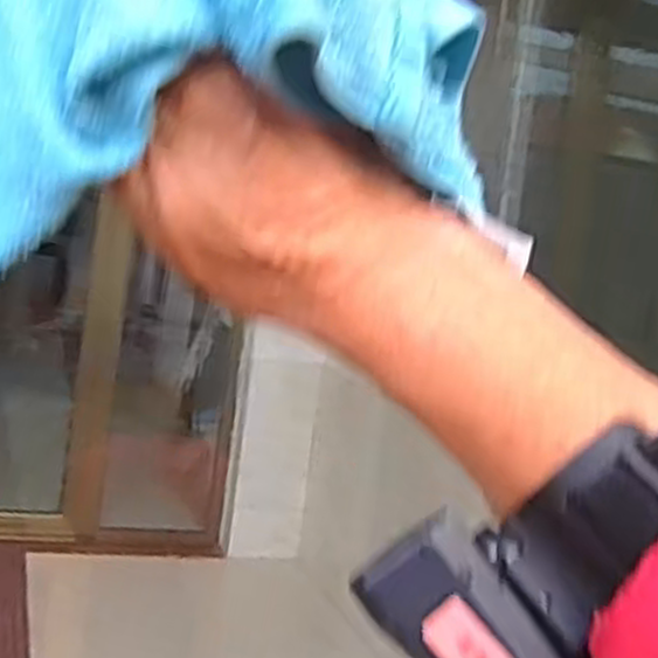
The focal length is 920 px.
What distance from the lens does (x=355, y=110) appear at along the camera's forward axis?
0.829 feet

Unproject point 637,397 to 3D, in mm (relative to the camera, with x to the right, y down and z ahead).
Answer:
(77, 16, 247)

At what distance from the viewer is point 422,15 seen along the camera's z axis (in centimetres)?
27.4

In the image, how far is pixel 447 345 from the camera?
0.251 m

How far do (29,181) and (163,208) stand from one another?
1.53 inches

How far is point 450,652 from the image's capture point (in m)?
0.242

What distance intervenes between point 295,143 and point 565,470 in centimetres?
11.5

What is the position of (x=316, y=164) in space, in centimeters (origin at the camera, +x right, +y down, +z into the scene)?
(-0.5, -5.0, 27.1)

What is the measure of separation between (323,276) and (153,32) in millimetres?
84

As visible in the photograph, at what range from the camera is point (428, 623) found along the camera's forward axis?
0.244 meters

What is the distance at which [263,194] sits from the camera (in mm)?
266

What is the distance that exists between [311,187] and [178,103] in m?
0.046

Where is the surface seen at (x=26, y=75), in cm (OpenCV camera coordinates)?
(-8.6, -7.2, 24.6)

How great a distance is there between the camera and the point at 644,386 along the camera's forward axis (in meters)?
0.254

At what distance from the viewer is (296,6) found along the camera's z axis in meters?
0.224

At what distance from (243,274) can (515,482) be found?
3.69 inches

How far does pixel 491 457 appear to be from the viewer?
0.819 ft

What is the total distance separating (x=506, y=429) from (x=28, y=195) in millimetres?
143
